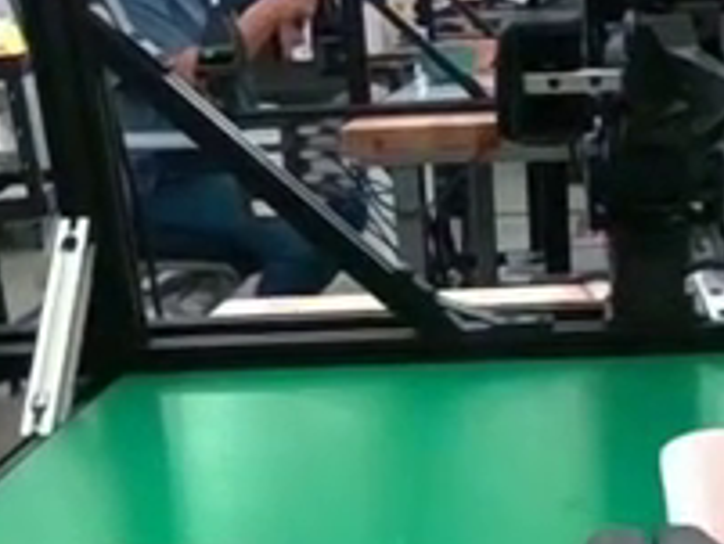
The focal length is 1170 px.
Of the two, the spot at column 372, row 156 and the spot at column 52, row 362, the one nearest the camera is the spot at column 52, row 362.
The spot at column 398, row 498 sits 0.570 m from the camera.
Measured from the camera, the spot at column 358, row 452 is 0.635 m away.
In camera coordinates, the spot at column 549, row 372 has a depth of 0.729 m.
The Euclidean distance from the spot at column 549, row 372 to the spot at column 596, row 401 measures 0.064 m.
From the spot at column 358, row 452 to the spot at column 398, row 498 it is 0.069 m.
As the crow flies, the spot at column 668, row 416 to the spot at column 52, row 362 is 0.376 m.
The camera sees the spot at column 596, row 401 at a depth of 0.669 m.
